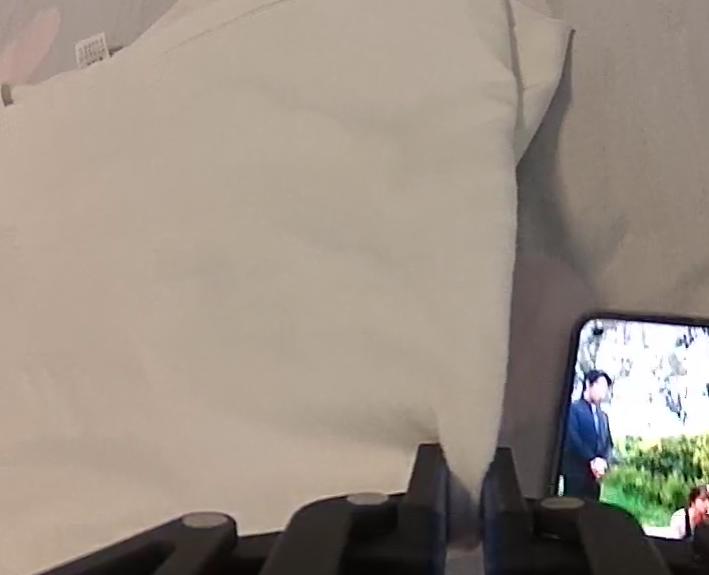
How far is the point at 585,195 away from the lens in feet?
0.996

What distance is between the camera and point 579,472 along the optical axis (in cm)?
26.2

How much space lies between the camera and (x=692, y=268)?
275 mm

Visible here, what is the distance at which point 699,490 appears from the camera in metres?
0.242

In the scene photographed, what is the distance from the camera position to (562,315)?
0.292 meters

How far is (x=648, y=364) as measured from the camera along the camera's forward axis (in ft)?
0.865

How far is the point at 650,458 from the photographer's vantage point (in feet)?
0.830

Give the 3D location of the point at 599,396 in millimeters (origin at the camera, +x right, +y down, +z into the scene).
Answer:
(91, 41, 268)

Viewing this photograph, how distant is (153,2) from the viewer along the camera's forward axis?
46.7 centimetres

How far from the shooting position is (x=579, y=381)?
0.896ft

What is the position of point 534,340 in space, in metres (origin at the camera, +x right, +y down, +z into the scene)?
(0.071, 0.021, 0.293)
